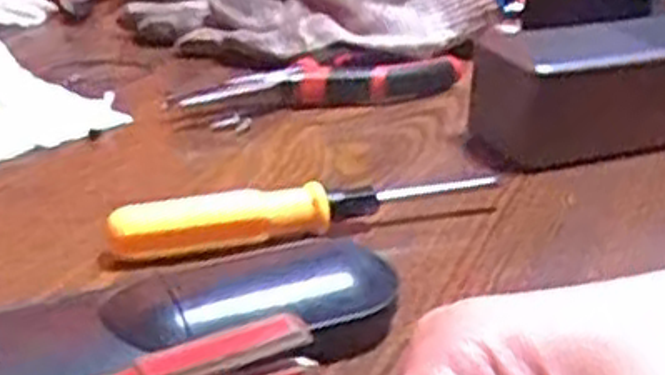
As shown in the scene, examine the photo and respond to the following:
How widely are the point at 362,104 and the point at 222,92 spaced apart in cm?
7.2

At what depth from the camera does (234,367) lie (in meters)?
0.293

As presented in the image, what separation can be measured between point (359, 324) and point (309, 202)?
7.8cm

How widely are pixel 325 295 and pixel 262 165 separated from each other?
139 mm

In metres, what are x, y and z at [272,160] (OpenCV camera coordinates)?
(-0.028, -0.012, 0.480)

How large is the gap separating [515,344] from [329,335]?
137 millimetres

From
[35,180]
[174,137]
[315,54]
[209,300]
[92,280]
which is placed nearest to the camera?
[209,300]

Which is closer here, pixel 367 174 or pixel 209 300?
pixel 209 300

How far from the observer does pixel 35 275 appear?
377 millimetres

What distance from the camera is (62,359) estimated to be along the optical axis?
30.4cm

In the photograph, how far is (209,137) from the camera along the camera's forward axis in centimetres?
50.1

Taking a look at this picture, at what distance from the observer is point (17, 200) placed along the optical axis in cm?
43.1

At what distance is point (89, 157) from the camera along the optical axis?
0.476 m

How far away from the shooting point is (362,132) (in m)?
0.508

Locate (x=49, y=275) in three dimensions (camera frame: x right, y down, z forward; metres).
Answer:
(-0.103, 0.032, 0.377)

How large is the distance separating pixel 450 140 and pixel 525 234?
9.3cm

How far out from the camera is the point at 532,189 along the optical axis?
1.499 ft

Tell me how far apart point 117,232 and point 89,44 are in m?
0.265

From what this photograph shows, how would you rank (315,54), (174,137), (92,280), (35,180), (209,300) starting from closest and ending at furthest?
(209,300)
(92,280)
(35,180)
(174,137)
(315,54)

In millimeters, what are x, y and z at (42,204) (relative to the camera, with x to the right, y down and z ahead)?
(-120, 7, 430)

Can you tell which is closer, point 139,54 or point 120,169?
point 120,169

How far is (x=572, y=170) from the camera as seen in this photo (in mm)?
473
